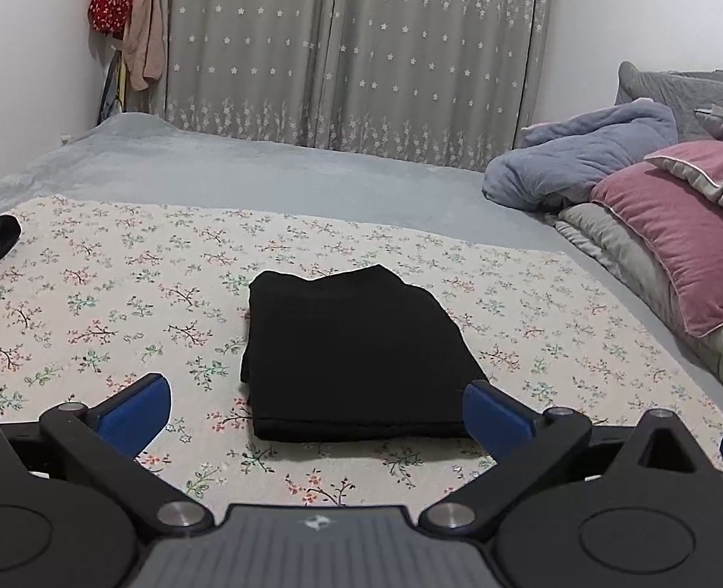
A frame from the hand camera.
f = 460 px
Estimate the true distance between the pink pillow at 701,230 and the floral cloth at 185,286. Between the pink pillow at 701,230 and the floral cloth at 185,286, the distance is 83.4 centimeters.
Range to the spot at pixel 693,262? The depth at the spot at pixel 693,262 is 60.9 centimeters.
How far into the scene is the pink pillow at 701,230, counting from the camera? The depth at the pink pillow at 701,230 is 62.3 centimeters.
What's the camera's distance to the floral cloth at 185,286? Relative to the camera, the floral cloth at 185,286 sits at a depth of 56.5 centimeters.
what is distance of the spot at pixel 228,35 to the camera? The camera's distance to the spot at pixel 228,35 comes out to 209.2 centimeters.
